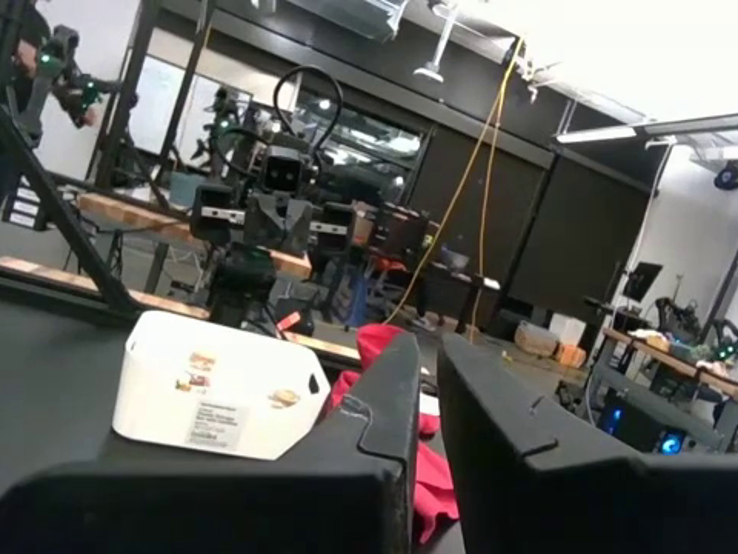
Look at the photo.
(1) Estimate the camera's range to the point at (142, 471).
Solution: 0.04 m
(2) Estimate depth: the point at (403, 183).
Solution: 3.60 m
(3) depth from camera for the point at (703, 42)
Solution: 2.55 m
